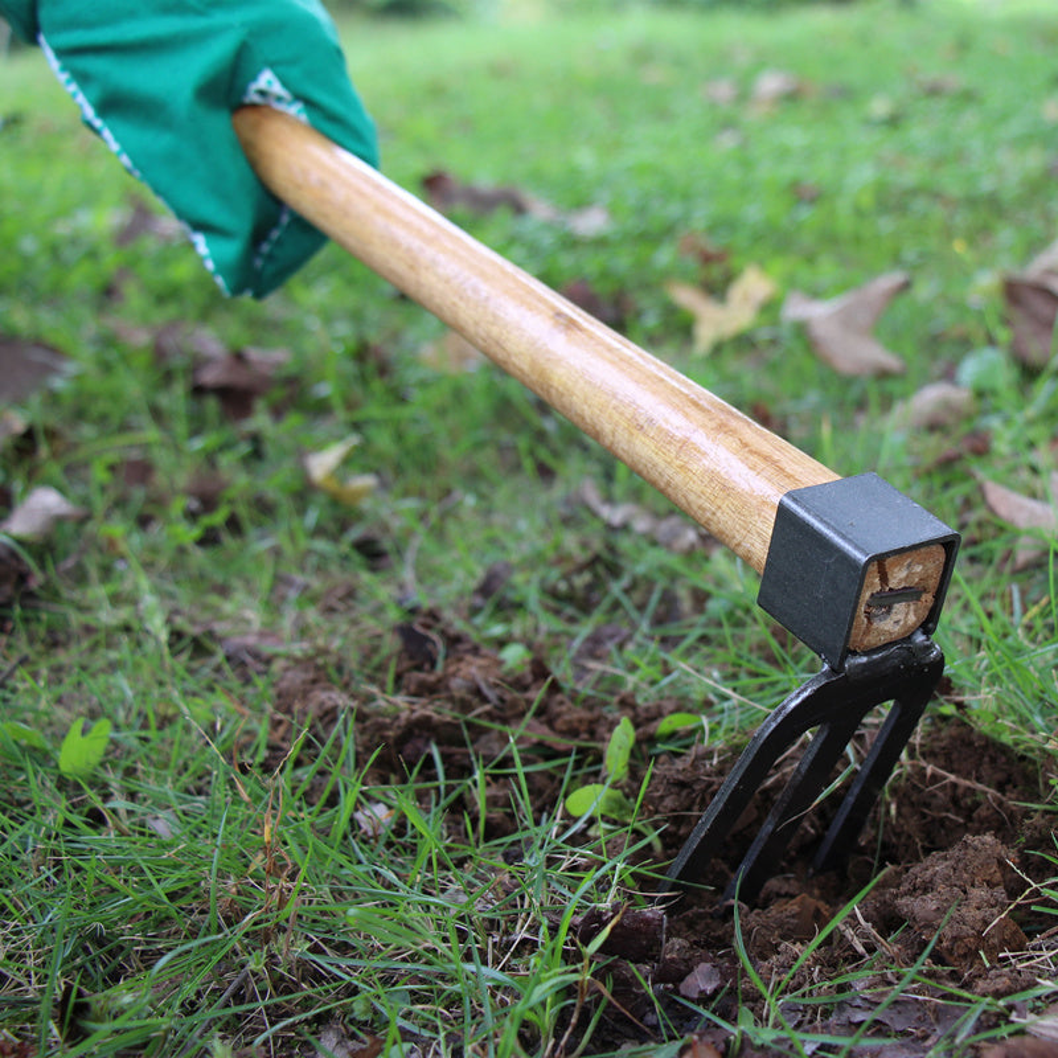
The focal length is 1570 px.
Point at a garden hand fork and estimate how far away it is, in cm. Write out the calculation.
Position in the image: (689, 456)
Endpoints: (266, 107), (911, 732)
Size in pixels = sqrt((911 - 266)^2 + (732 - 107)^2) = 898 px
Physical size ≈ 25.1 cm
Distance = focal length * physical size / size in pixels = 1570 * 25.1 / 898 = 43.9 cm
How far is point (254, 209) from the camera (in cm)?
62.9
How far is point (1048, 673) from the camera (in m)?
0.48
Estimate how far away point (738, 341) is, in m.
0.77
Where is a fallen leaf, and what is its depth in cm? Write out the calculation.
Position in the image: (512, 201)
Endpoints: (422, 185), (610, 224)
Size in pixels = sqrt((610 - 422)^2 + (224 - 185)^2) = 192 px
Physical size ≈ 12.4 cm
Distance = focal length * physical size / size in pixels = 1570 * 12.4 / 192 = 101.4 cm
